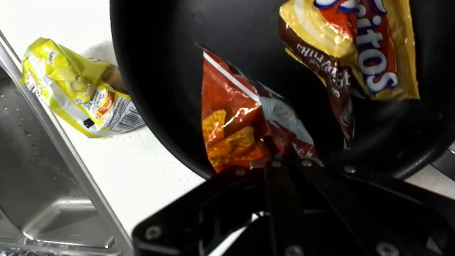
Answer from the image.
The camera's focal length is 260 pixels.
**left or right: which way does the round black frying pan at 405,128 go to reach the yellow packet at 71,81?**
left

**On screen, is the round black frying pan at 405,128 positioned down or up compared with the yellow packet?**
down

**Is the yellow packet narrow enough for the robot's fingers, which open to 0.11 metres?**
yes

